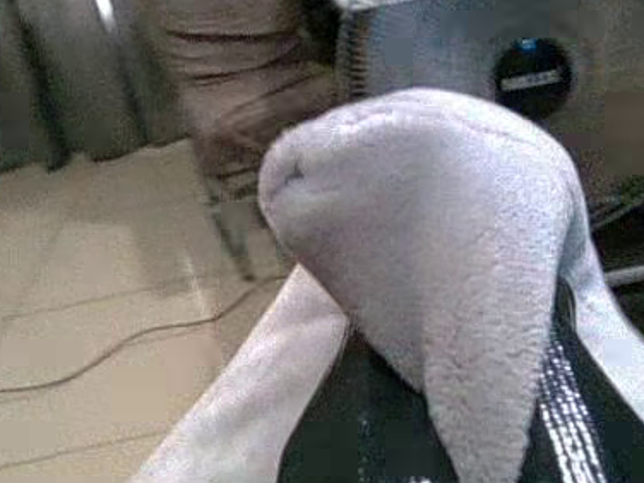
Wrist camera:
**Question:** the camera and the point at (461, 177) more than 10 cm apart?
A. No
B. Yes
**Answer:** A. No

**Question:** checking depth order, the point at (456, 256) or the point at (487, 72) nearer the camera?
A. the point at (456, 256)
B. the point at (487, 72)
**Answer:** A. the point at (456, 256)

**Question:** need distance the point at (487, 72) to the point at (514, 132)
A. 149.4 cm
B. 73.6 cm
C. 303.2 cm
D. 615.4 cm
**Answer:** B. 73.6 cm

